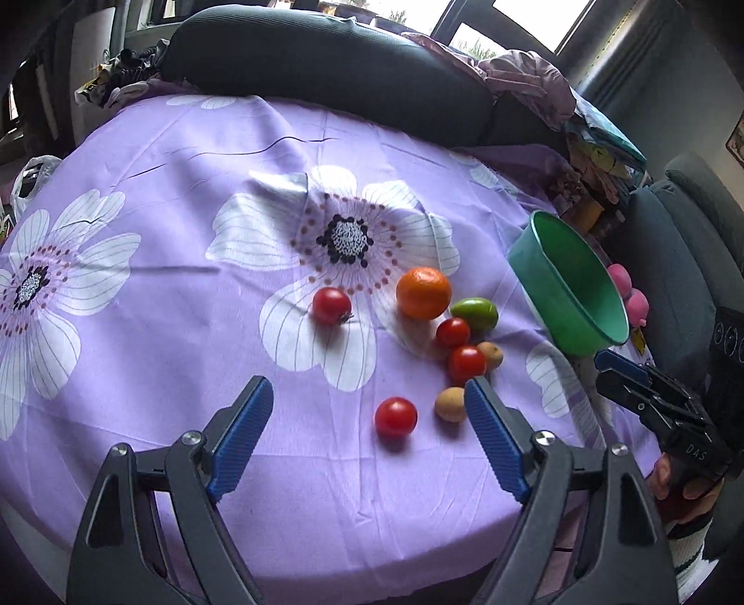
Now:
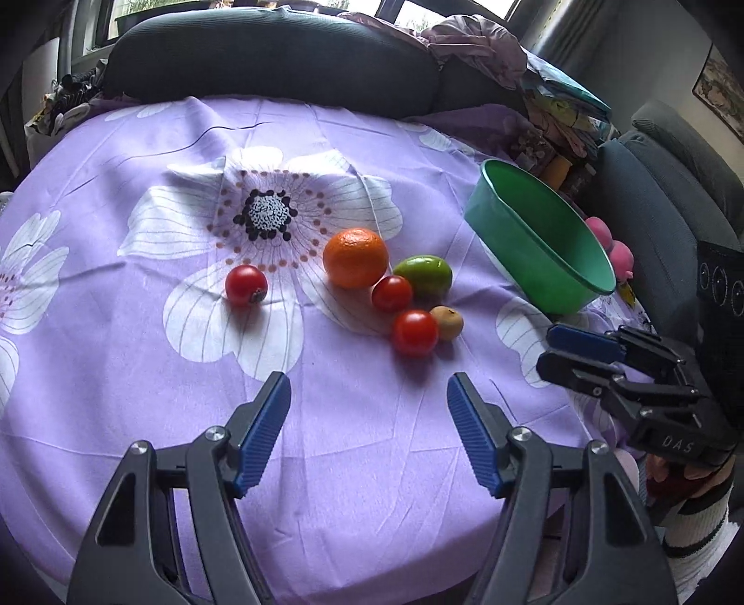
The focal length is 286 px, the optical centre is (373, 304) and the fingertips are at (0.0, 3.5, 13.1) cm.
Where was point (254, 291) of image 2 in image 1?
[342, 314]
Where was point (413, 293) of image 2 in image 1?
[470, 334]
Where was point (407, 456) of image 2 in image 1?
[451, 461]
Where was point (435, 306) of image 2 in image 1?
[481, 342]
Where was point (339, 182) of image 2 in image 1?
[410, 218]
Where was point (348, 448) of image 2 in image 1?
[408, 452]
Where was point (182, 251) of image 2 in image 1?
[272, 264]
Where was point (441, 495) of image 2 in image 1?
[476, 493]
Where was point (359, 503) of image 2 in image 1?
[417, 494]
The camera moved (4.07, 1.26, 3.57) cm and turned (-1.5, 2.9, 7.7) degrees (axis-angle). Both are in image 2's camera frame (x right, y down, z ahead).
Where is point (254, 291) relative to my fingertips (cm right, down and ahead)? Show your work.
Match in image 1: (342, 314)
Lens distortion: too large to triangulate
Depth by eye: about 15.9 cm
Right of the camera: about -7.1 cm
Down from the camera: about -0.7 cm
From the fingertips = (right, down, depth) - fingertips = (-7.1, -0.7, 15.9) - (0.0, 3.5, 13.1) = (-7.1, -4.2, 2.8) cm
Would closing now pinch that exact spot? no
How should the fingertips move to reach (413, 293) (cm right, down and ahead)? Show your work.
Match in image 1: (470, 334)
Lens distortion: too large to triangulate
Depth by eye: about 21.1 cm
Right of the camera = (x - centre x) * depth / focal length = (413 - 373) * 21.1 / 286 = 3.0 cm
Down from the camera = (y - centre y) * depth / focal length = (293 - 304) * 21.1 / 286 = -0.8 cm
From the fingertips = (right, down, depth) - fingertips = (3.0, -0.8, 21.1) - (0.0, 3.5, 13.1) = (3.0, -4.3, 8.0) cm
Would closing now pinch that exact spot? no
